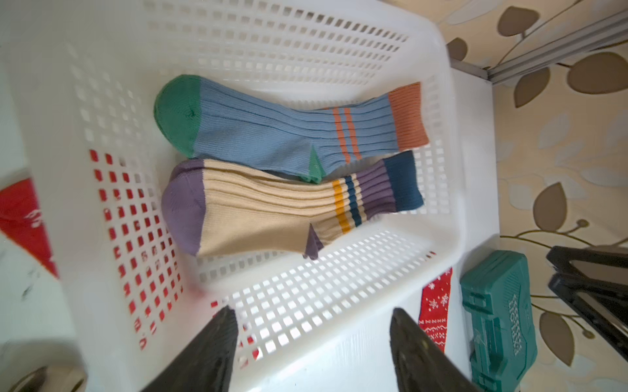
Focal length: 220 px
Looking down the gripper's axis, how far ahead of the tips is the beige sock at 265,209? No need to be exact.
It's 14 centimeters.
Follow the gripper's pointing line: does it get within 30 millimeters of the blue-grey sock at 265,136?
nope
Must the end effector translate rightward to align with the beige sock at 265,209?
nope
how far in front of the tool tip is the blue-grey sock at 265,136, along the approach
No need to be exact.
Estimated 17 centimeters.
